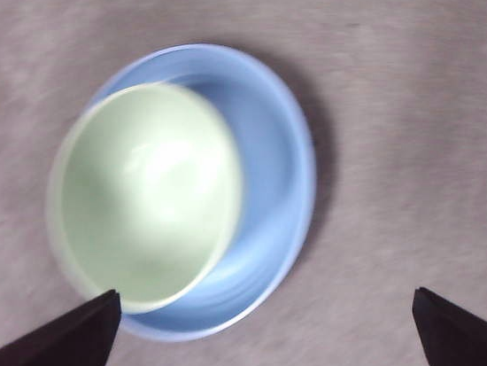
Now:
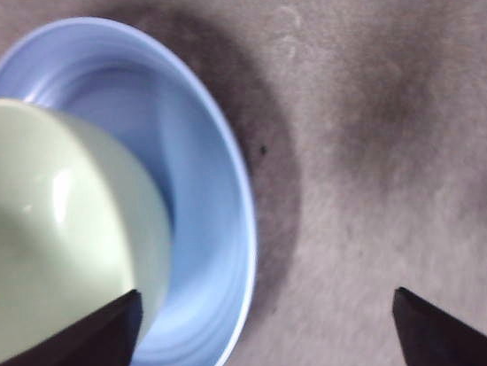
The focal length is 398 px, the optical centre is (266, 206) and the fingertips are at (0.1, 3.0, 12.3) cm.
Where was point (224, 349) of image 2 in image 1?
[264, 291]
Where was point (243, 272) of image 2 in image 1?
[292, 231]
